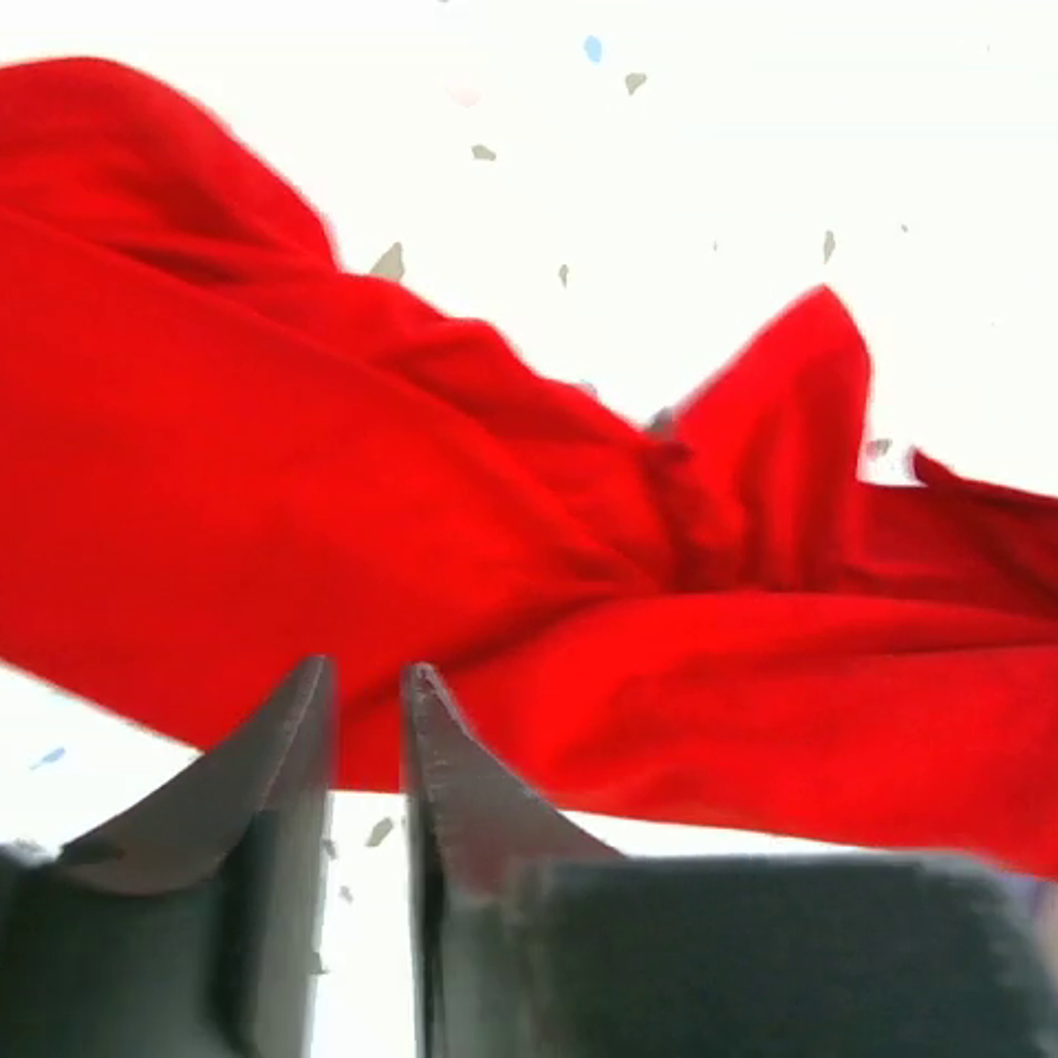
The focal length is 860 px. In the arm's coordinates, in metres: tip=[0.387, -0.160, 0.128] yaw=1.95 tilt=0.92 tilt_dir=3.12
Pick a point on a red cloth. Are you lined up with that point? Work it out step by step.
Red cloth: at (49, 380)
Going straight down, the gripper lands at: (203, 614)
Error right in the picture ≈ -0.041 m
Error up in the picture ≈ 0.064 m
Picture right, in the arm's axes = (cos(yaw), sin(yaw)) = (cos(1.95), sin(1.95)) = (-0.370, 0.929)
Picture up, in the arm's axes = (-sin(yaw), cos(yaw)) = (-0.929, -0.370)
Move = error right × picture right + error up × picture up = -0.041 × (-0.370, 0.929) + 0.064 × (-0.929, -0.370) = (-0.044, -0.062) m
Target = tip + move = (0.387, -0.160) + (-0.044, -0.062) = (0.343, -0.222) m
Length of the move = √((-0.044)² + (-0.062)²) = 0.076 m
Lined up (within 0.02 m)? 0.076 ≥ 0.02, so no
